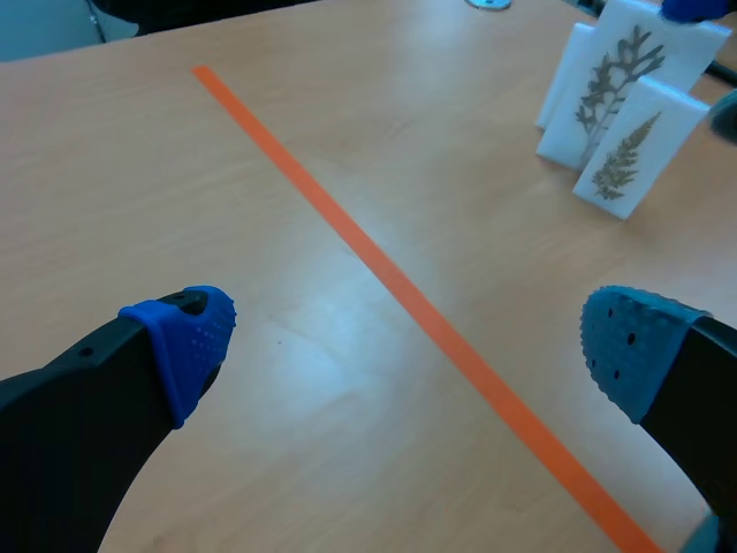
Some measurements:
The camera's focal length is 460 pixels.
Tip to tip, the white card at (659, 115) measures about 11.0 cm.
